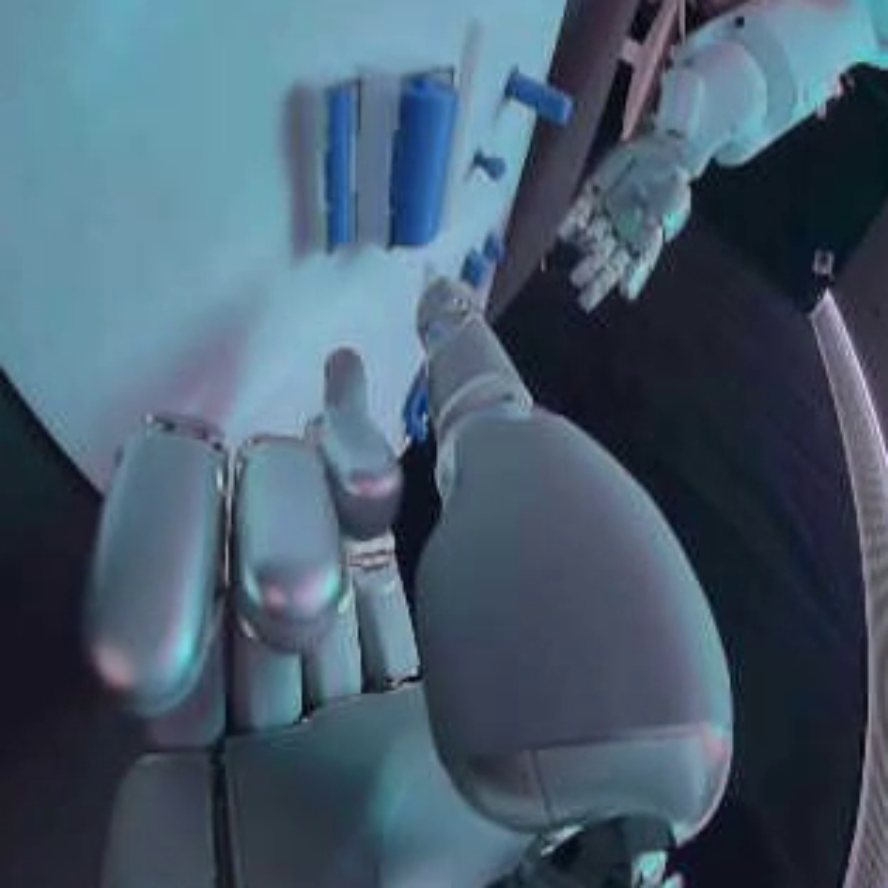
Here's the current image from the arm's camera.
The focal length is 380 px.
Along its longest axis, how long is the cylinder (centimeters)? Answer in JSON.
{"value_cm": 6}

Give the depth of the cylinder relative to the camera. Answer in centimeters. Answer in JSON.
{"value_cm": 14}

